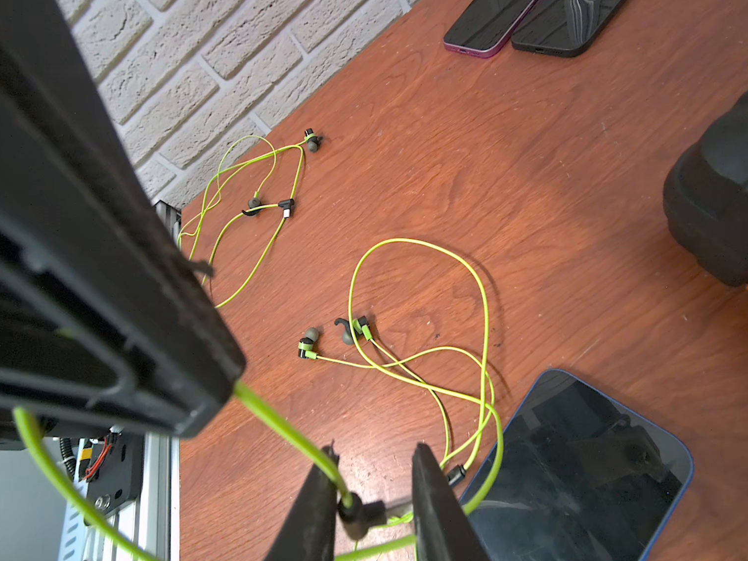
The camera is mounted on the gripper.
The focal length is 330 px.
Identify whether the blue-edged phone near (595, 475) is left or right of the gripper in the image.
right
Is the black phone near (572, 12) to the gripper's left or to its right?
right
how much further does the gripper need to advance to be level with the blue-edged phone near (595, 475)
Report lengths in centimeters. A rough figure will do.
4
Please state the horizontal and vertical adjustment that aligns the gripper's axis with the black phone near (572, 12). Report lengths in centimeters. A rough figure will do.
right by 16; up by 15
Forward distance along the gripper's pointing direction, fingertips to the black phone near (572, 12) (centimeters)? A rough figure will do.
28
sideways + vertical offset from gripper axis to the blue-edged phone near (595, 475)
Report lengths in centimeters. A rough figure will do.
right by 10; down by 6
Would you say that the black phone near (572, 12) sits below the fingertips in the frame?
no
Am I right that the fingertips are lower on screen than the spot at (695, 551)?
no
